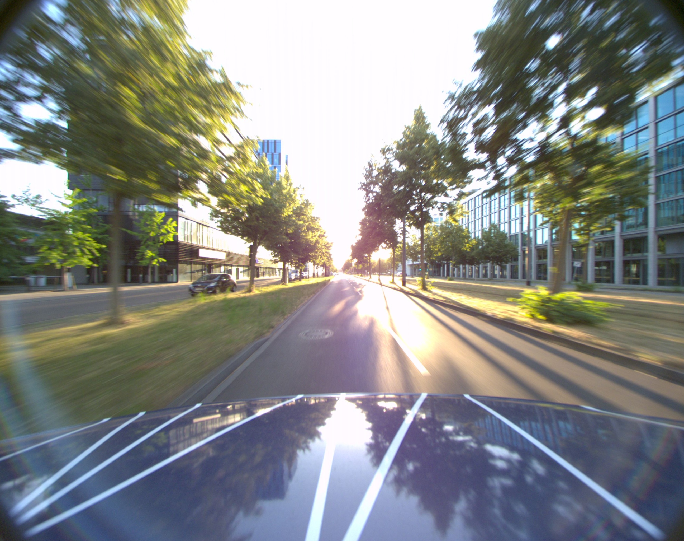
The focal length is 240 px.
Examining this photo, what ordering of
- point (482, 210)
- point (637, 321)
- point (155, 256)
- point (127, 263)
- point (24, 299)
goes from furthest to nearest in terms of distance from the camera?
1. point (482, 210)
2. point (127, 263)
3. point (155, 256)
4. point (24, 299)
5. point (637, 321)

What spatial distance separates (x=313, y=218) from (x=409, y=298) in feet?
47.1

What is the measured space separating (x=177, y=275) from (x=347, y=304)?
27739 mm

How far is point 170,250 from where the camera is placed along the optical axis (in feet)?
111

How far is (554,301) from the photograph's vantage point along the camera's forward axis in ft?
21.1

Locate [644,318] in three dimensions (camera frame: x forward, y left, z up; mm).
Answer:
(7606, -9533, -1417)

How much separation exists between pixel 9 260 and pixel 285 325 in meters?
25.6

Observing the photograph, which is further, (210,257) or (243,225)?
(210,257)

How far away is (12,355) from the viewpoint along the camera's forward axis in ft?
14.8

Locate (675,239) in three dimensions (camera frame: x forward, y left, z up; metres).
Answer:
(30.23, -41.78, 4.27)

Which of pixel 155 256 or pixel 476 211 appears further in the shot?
pixel 476 211

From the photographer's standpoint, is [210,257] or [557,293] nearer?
[557,293]

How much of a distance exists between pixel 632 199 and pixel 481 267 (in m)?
58.9

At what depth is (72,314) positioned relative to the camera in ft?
31.7

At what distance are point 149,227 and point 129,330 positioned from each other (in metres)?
25.0

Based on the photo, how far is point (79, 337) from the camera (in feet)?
19.1

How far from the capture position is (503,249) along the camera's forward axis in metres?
44.3

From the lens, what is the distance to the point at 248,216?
1482 cm

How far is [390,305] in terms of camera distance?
38.1 feet

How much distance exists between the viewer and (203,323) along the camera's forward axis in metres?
7.24

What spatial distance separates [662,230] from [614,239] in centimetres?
514

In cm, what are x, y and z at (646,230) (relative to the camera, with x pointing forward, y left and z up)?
(3150, -3977, 558)

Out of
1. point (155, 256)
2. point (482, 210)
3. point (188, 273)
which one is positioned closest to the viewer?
point (155, 256)
